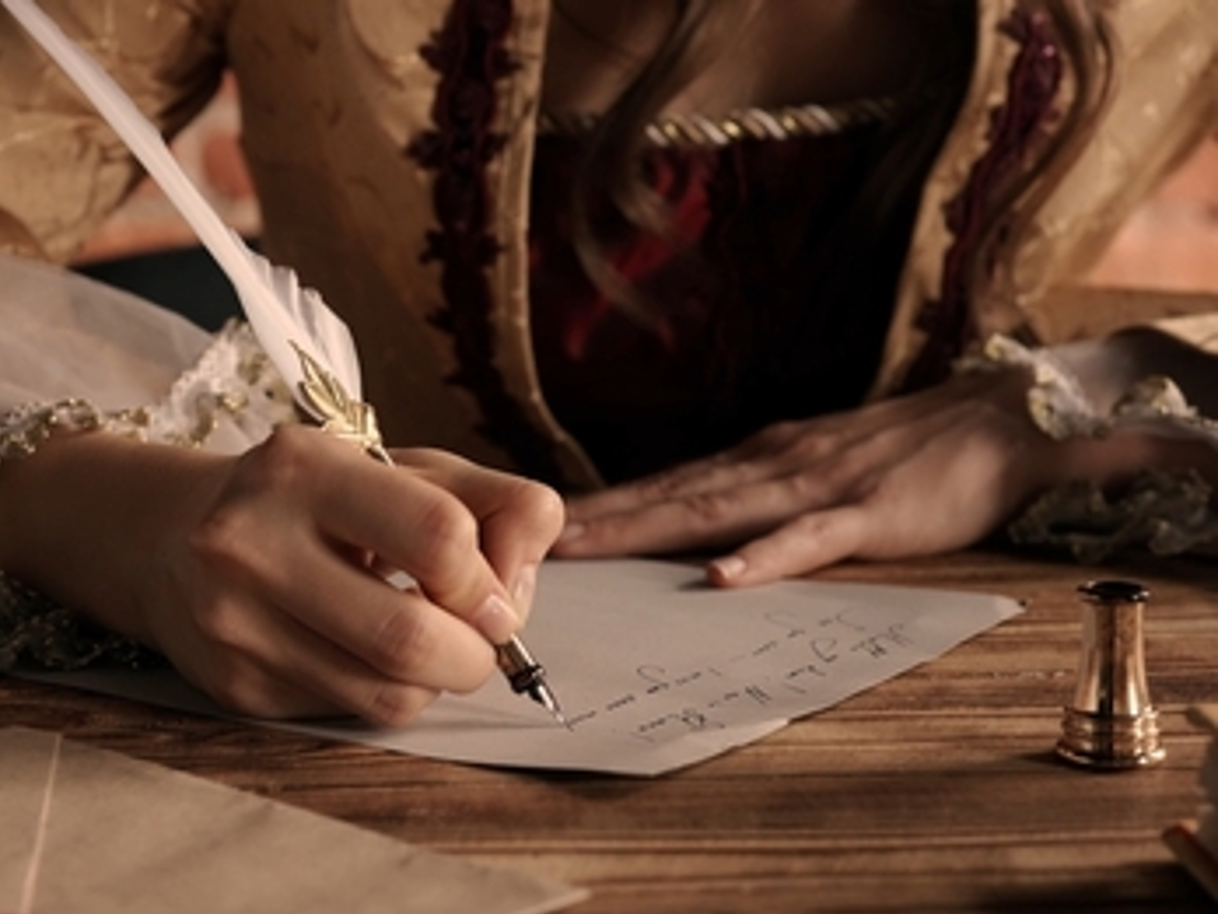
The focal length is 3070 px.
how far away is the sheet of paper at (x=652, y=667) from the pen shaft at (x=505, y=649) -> That's roughly 6.9 centimetres.
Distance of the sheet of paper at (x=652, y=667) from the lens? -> 80.6 centimetres, roughly.
